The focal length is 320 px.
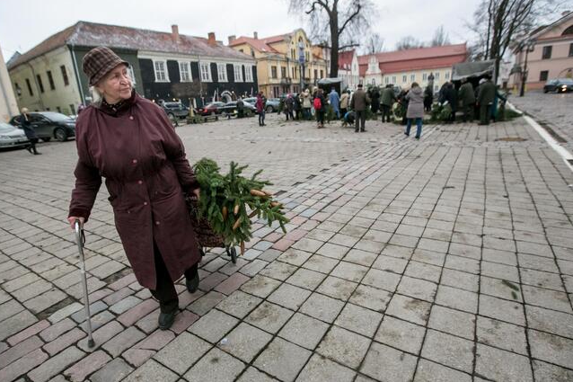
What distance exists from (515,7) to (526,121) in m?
15.7

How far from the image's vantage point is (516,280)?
2.89 m

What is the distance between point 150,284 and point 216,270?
1057mm

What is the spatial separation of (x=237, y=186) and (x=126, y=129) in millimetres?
961

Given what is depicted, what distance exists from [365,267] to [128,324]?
2.20m

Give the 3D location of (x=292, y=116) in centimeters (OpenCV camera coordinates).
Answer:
(35, -467, 2013)

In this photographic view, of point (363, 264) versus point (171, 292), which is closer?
point (171, 292)

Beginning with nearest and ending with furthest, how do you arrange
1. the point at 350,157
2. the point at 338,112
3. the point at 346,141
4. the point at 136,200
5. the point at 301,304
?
1. the point at 136,200
2. the point at 301,304
3. the point at 350,157
4. the point at 346,141
5. the point at 338,112

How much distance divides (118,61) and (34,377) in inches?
86.4

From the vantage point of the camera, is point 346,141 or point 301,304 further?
point 346,141

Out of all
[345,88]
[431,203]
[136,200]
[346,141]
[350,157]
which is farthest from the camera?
[345,88]

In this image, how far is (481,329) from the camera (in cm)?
234

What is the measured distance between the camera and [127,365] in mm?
2163

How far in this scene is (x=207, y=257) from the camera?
3.65 meters

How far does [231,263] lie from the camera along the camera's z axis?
11.4 ft

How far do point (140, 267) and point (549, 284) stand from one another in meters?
3.38

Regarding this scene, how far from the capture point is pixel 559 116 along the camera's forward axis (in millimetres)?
15004

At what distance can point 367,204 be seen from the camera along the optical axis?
4.95m

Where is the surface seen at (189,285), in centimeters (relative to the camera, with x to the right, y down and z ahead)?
(-89, 86, 291)

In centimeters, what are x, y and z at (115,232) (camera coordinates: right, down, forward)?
(-242, 58, 446)

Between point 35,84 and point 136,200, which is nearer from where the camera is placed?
point 136,200

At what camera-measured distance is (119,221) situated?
2.26 meters

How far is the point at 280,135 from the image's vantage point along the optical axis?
44.9 ft
